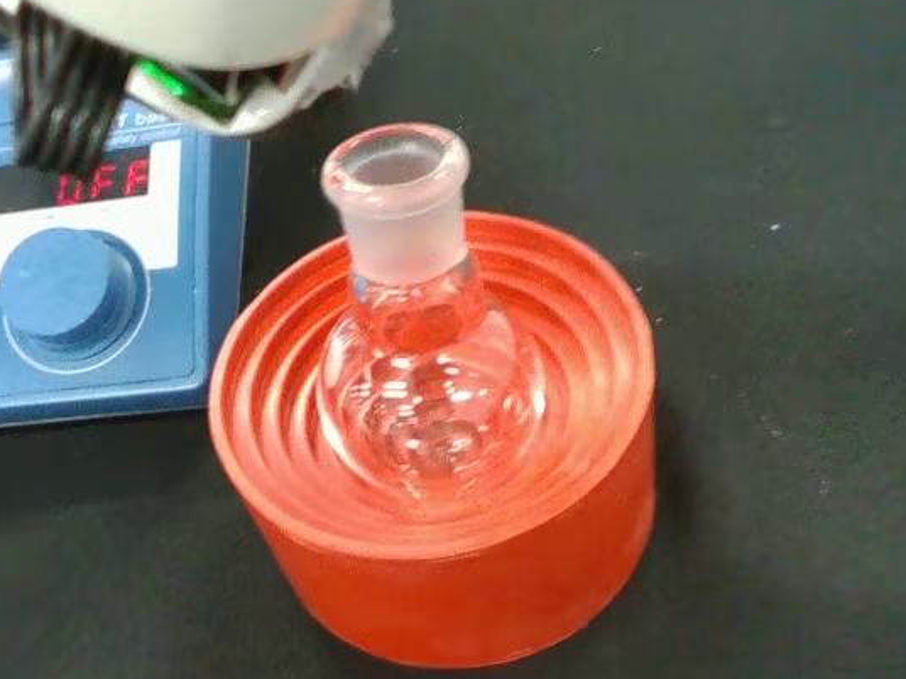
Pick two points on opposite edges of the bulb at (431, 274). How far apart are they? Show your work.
True size ≈ 7.4 cm
Opposite edges: (431, 127), (431, 494)
Size in pixels = 494 − 127 = 367 px
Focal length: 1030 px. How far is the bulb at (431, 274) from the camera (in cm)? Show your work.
Distance from the camera = focal length × true size / size in pixels = 1030 × 7.4 / 367 = 20.8 cm
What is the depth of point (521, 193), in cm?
31.3
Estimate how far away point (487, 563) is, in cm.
19.0
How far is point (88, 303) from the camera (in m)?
0.26
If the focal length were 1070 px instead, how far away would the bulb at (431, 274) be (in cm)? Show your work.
Distance from the camera = focal length × true size / size in pixels = 1070 × 7.4 / 367 = 21.6 cm
